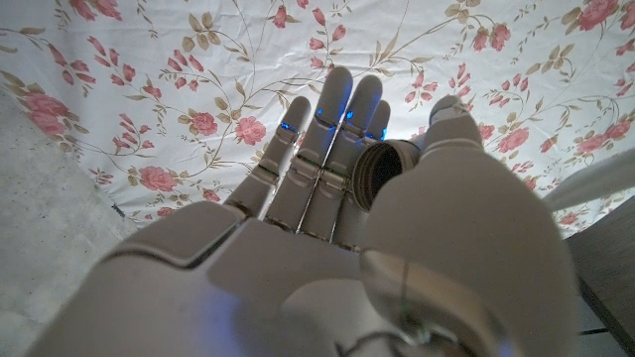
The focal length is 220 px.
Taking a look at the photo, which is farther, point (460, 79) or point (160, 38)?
point (460, 79)

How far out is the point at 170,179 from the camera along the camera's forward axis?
0.54 metres

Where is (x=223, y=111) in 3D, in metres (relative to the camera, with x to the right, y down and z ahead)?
(-0.188, -0.132, 0.423)

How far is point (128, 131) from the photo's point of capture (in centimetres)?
44.1

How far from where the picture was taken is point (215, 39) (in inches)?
13.39

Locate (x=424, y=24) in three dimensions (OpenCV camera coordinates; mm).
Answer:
(160, -233, 344)

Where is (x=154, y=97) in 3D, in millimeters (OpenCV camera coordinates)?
(-301, -147, 396)

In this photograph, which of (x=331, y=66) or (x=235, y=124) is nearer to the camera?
(x=331, y=66)

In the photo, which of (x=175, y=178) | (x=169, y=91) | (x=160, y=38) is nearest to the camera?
(x=160, y=38)

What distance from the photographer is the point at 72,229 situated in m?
0.58

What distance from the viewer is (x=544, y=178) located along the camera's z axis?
0.62m

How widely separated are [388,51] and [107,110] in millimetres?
514

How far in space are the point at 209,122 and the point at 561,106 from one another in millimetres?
726

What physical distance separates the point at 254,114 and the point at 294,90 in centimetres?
9.1

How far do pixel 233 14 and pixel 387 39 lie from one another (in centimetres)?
23.7

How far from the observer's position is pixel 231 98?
16.01 inches

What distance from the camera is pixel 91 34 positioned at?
0.33 meters

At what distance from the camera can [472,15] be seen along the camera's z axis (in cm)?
33.9

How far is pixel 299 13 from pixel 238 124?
0.22 metres

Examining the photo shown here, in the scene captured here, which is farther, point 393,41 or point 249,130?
point 249,130

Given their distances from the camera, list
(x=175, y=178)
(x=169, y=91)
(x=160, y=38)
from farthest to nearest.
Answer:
(x=175, y=178) > (x=169, y=91) > (x=160, y=38)

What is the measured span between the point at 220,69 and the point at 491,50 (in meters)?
0.46

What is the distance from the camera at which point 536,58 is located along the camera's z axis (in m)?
0.39
